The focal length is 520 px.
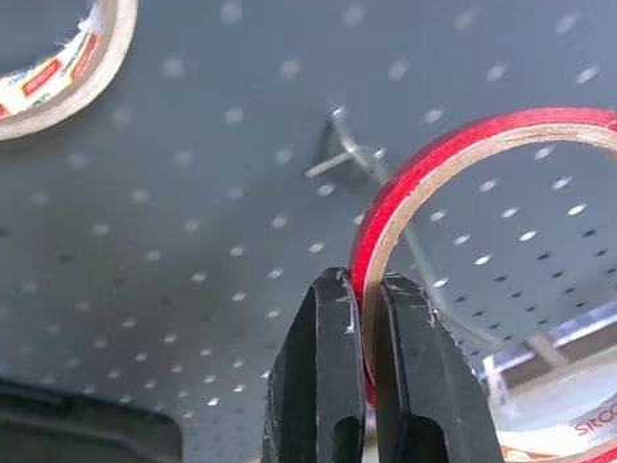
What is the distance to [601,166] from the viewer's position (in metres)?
0.216

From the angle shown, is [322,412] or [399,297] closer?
[322,412]

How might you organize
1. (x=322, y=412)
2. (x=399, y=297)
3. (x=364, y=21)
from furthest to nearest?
(x=364, y=21), (x=399, y=297), (x=322, y=412)

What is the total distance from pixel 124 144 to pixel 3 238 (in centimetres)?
6.1

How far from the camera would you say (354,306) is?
0.350 feet

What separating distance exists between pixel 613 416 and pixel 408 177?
8.9 cm

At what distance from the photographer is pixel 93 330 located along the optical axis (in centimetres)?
23.4

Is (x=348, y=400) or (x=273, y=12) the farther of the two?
(x=273, y=12)

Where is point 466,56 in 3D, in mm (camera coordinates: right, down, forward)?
(50, -55, 165)

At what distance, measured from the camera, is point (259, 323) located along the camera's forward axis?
0.253 meters

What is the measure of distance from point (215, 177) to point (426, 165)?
0.291 ft

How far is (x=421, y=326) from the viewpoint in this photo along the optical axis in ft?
0.328

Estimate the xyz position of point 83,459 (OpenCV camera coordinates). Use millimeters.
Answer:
(-118, 119, 268)

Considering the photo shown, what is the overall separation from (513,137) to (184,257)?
0.138 meters

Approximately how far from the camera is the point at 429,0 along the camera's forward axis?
0.150m

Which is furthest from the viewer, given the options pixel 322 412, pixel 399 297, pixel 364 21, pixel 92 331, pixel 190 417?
pixel 190 417

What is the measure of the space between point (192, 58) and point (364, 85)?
53 millimetres

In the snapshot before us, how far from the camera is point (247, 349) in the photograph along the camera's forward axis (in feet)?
0.883

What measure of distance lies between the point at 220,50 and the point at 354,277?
7.7 cm

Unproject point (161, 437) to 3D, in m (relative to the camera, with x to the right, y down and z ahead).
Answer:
(-0.089, 0.125, 0.311)

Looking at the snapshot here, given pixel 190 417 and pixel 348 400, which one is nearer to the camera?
pixel 348 400

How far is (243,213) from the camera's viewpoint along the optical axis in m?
0.198

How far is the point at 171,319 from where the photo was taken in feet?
0.782
